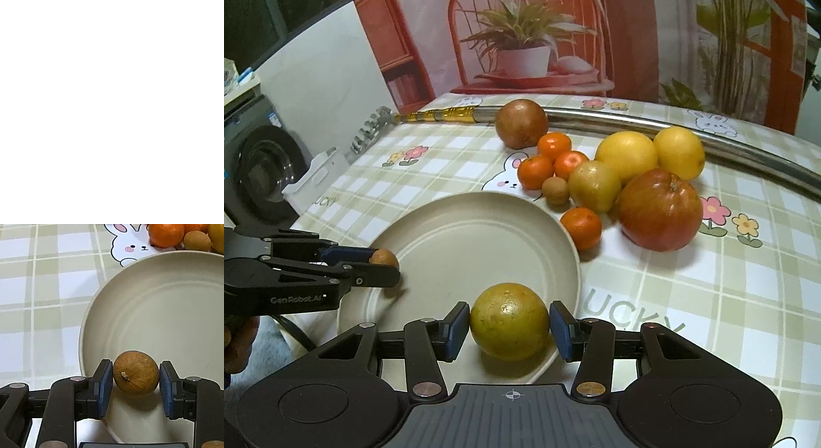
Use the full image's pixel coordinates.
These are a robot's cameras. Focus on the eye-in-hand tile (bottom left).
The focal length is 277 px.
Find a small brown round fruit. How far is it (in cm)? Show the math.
Location: (136, 373)
Endpoints: (135, 350), (135, 395)
Size in the image = 395 − 350 = 45 px
Actual size ≈ 2.6 cm
Depth = focal length × actual size ÷ size in the image = 277 × 2.6 ÷ 45 = 16.0 cm
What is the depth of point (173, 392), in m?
0.110
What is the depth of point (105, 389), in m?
0.121
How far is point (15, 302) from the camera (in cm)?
22.1
